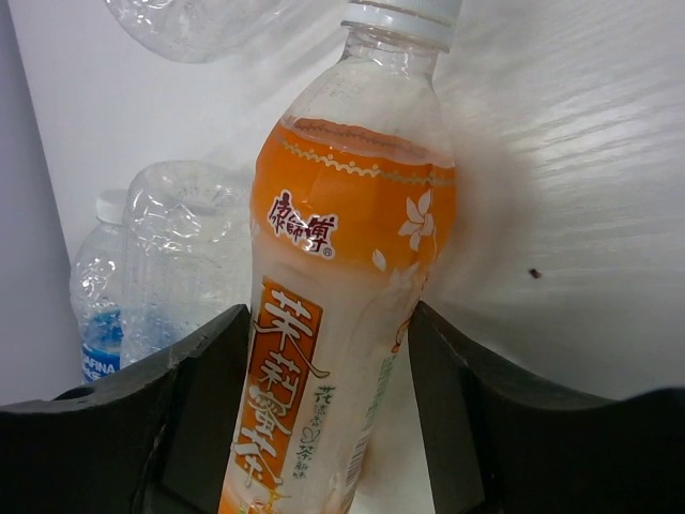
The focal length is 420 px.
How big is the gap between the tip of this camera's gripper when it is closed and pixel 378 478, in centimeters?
9.9

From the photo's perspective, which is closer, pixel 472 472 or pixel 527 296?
pixel 472 472

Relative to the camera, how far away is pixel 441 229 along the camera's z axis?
0.126m

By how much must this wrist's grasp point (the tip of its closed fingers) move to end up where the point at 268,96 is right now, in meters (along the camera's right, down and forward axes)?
(-0.033, -0.100, 0.060)

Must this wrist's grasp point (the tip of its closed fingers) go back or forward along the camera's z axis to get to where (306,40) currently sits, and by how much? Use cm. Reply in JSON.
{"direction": "forward", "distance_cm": 3.6}

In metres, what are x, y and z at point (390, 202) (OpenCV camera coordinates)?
(0.011, -0.014, 0.107)

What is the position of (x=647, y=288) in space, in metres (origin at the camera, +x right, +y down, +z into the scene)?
(0.082, 0.008, 0.113)

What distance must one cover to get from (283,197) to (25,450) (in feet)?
0.257

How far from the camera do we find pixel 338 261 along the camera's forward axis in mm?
110

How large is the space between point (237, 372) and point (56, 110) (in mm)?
495

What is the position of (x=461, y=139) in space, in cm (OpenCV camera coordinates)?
(4.0, -4.1, 14.3)

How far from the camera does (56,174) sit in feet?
1.655

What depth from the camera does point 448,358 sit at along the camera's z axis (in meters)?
0.099

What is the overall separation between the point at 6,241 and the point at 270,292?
0.545m

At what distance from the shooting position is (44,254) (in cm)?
52.9

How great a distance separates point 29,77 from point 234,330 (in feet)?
1.968

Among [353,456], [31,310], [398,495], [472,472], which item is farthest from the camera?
[31,310]

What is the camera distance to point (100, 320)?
284mm

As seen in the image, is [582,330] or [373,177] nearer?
[373,177]

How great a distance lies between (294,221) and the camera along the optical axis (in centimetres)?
11.1

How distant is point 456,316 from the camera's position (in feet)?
0.510

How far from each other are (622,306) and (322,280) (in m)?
0.084

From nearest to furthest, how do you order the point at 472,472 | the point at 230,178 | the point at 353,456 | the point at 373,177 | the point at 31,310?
the point at 472,472
the point at 373,177
the point at 353,456
the point at 230,178
the point at 31,310

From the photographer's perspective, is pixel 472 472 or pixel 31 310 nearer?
pixel 472 472

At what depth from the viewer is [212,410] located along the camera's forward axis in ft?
0.316

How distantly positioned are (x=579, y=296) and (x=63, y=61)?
1.673ft

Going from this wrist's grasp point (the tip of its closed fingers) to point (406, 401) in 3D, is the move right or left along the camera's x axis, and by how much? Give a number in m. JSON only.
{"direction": "right", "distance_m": 0.031}
